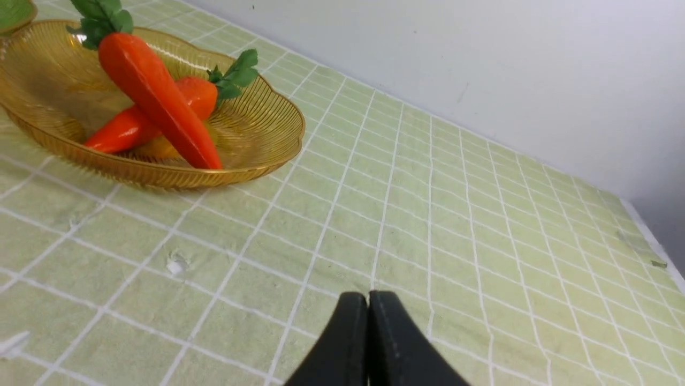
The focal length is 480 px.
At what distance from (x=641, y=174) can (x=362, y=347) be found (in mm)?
820

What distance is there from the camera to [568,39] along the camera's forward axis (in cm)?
68.8

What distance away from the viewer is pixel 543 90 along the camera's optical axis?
73.0 centimetres

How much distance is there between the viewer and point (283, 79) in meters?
0.65

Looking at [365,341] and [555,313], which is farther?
[555,313]

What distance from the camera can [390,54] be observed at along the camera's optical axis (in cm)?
74.2

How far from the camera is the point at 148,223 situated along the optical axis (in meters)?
0.33

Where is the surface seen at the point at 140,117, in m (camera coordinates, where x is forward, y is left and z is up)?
(0.383, 0.167, 0.066)

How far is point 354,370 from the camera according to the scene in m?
0.08

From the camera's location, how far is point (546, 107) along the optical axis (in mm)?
741

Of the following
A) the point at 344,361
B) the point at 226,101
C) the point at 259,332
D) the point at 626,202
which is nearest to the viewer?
the point at 344,361

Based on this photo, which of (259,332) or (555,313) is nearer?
(259,332)

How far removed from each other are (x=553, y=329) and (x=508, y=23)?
45.7 centimetres

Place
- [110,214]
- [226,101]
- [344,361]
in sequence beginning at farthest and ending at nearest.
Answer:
[226,101] > [110,214] > [344,361]

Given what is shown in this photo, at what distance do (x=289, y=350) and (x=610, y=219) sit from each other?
22.20 inches

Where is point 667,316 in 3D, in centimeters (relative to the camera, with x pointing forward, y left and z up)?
(51.4, -33.2, -12.1)

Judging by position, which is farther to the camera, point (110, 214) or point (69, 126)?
point (69, 126)

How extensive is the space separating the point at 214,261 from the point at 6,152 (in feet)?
0.53

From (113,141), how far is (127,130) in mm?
14

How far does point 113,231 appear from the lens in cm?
31.4

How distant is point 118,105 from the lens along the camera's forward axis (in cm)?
43.5

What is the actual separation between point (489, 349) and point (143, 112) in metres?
0.32

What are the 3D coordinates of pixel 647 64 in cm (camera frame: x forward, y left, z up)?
(68.7, -41.4, 19.3)
